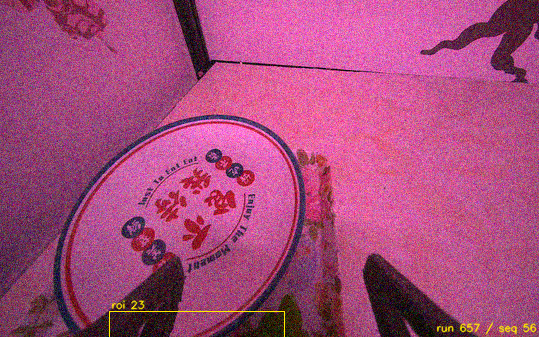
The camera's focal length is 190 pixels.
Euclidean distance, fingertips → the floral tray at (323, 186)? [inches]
4 inches

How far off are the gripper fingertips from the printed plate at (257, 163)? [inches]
4 inches

